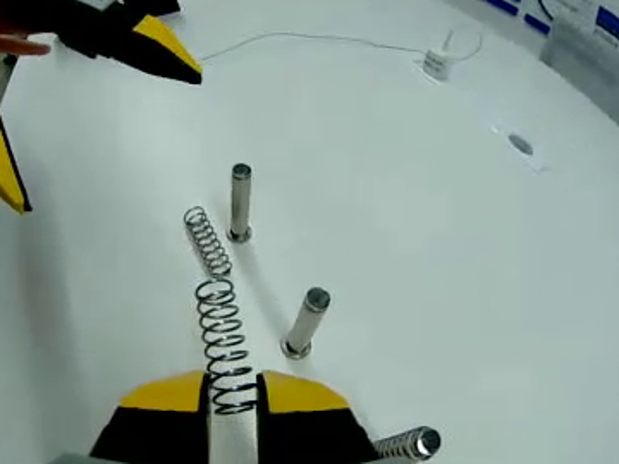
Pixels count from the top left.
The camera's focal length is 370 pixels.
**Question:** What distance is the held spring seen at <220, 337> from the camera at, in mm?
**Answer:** 196 millimetres

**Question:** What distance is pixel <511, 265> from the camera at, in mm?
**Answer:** 273 millimetres

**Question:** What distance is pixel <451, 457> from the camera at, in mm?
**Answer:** 171 millimetres

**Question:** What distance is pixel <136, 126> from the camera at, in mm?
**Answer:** 304 millimetres

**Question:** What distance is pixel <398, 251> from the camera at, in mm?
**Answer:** 261 millimetres

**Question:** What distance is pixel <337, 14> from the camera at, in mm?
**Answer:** 623 millimetres

